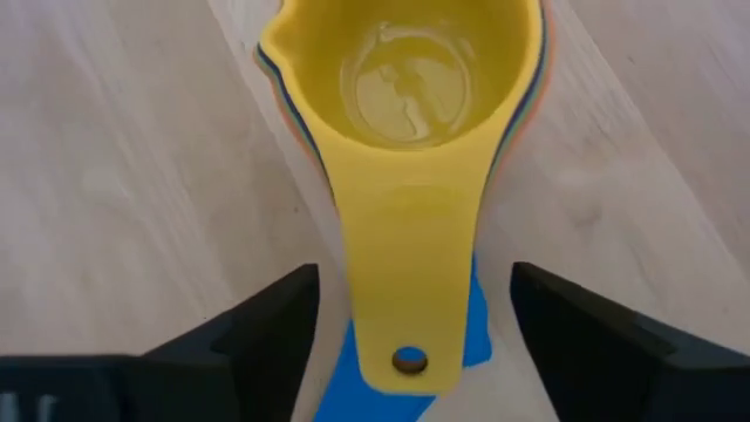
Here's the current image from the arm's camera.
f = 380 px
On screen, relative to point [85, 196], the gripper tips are lower.
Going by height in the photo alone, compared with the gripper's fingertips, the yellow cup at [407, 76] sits higher.
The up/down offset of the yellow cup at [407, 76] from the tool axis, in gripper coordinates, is 5 cm up.
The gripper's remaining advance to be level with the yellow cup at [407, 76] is 3 cm.
